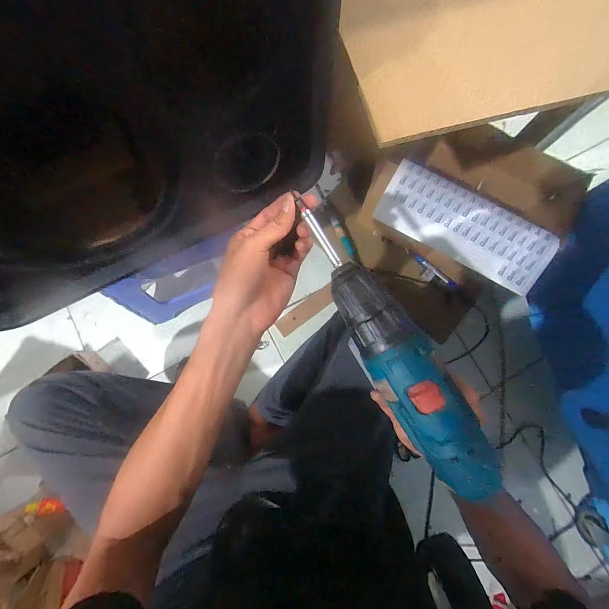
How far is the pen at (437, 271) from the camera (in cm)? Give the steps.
Edge pixels: (413, 254), (456, 288)
True size across the view: about 11.6 cm
Size in pixels = sqrt((456 - 413)^2 + (288 - 254)^2) = 55 px
Focal length: about 270 px
Distance = focal length * true size / size in pixels = 270 * 11.6 / 55 = 56.9 cm
